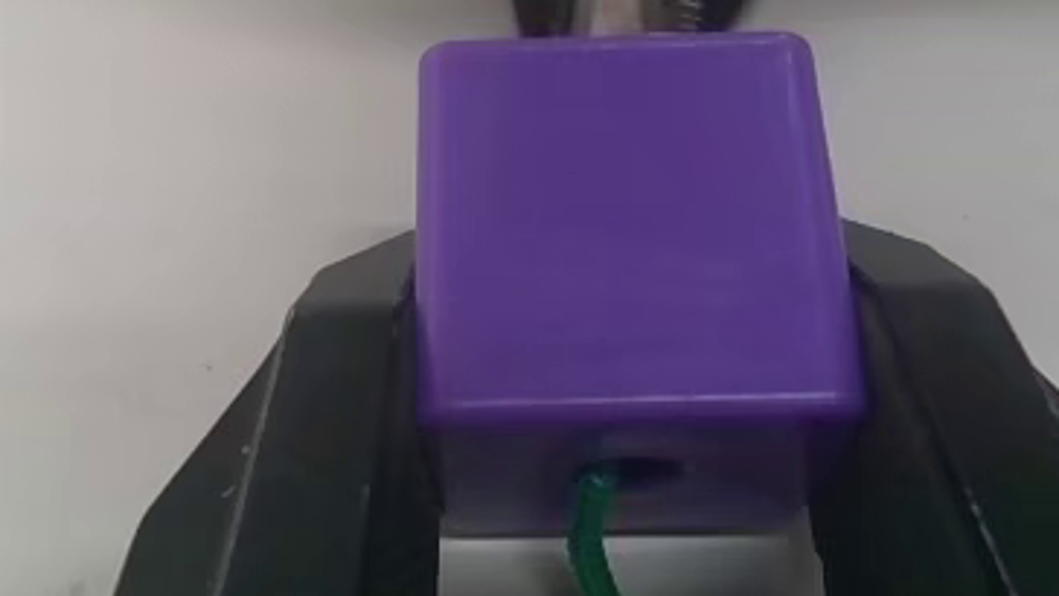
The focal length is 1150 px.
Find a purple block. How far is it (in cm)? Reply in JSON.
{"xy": [632, 219], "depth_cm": 7.8}
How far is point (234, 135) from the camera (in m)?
0.11
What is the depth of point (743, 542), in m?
0.09
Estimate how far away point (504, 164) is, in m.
0.08
